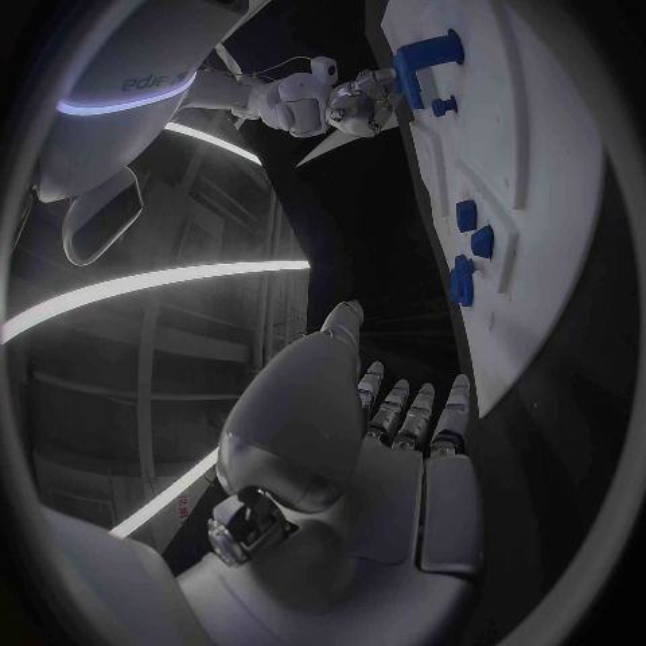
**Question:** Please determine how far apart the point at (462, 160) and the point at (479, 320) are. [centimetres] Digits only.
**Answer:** 12.8

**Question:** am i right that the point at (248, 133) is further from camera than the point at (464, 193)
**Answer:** yes

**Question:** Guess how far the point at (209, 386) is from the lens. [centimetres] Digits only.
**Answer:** 211.1

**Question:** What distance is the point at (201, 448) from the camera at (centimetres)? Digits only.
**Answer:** 202.3

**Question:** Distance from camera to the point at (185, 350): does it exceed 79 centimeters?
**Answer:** yes

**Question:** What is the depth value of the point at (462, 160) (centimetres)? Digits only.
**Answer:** 11.0

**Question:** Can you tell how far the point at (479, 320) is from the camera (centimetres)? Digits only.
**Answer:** 15.5

